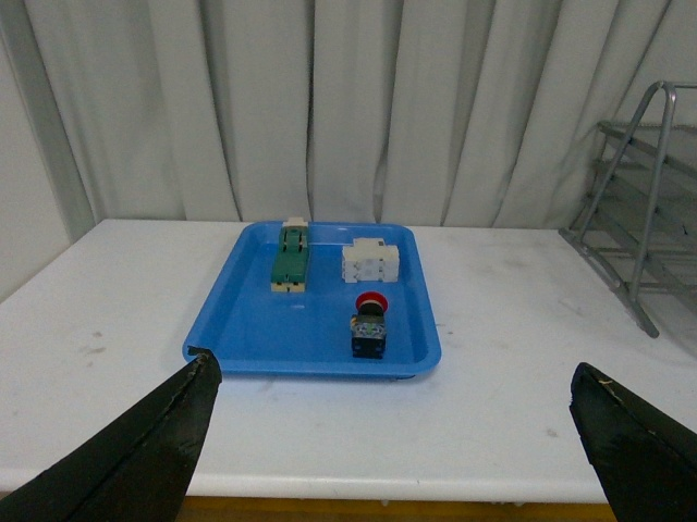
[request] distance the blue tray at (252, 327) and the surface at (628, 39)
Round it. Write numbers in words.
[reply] Sixty-two centimetres
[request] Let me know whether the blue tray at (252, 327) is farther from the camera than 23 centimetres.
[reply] Yep
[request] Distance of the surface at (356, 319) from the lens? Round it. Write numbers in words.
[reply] Forty-eight centimetres
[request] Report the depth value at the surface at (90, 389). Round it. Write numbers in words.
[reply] Forty-three centimetres
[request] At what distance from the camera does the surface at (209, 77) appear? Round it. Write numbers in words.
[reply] Sixty-one centimetres
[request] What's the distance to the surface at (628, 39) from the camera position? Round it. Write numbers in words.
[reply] Fifty-eight centimetres
